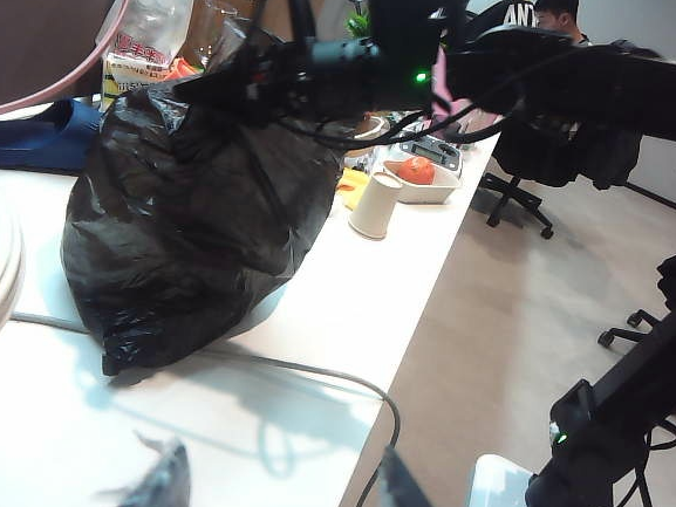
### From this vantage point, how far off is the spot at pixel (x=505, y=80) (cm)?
37 centimetres or so.

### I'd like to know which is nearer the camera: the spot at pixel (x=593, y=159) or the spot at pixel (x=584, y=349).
That's the spot at pixel (x=584, y=349).

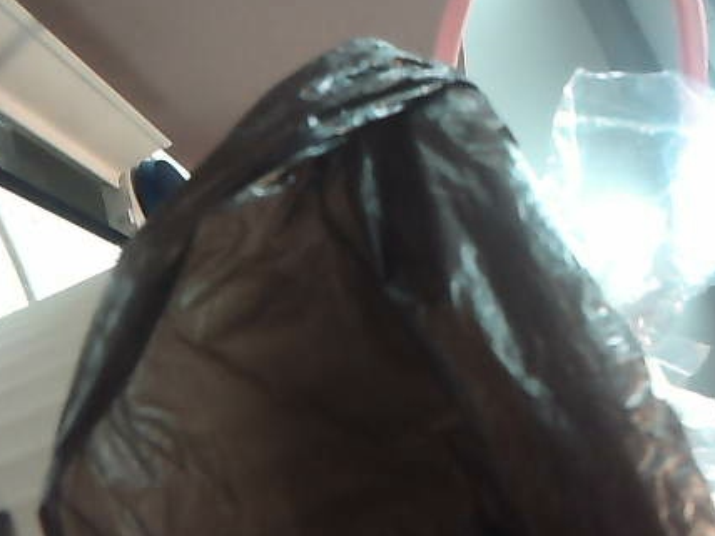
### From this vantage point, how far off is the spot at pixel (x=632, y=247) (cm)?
20 centimetres or so.

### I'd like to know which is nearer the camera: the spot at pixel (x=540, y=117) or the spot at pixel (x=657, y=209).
That's the spot at pixel (x=657, y=209).

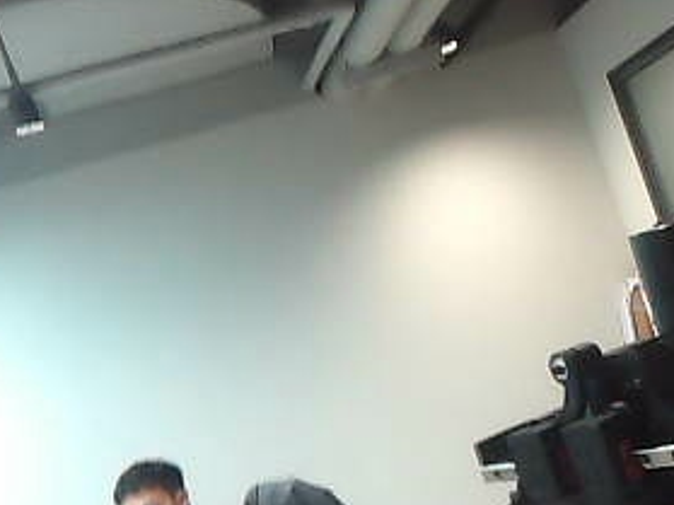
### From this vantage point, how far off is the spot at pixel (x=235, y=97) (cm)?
520 centimetres or so.

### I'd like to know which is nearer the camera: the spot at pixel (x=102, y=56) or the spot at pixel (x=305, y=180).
That's the spot at pixel (x=102, y=56).

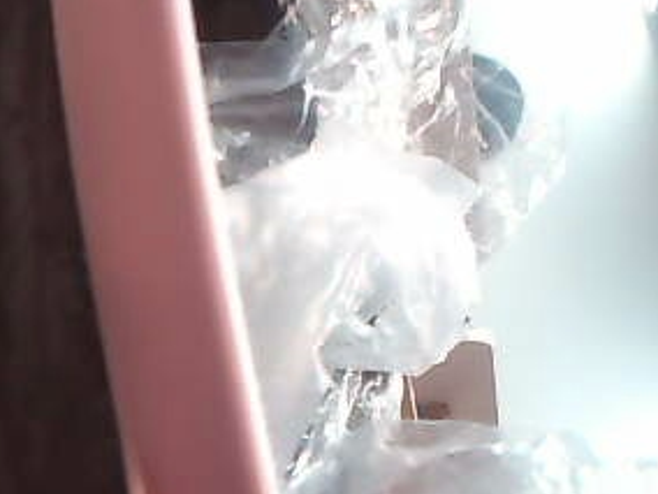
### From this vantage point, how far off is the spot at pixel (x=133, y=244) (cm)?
11 centimetres or so.

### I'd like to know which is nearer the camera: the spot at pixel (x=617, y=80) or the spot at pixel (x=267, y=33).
That's the spot at pixel (x=267, y=33).

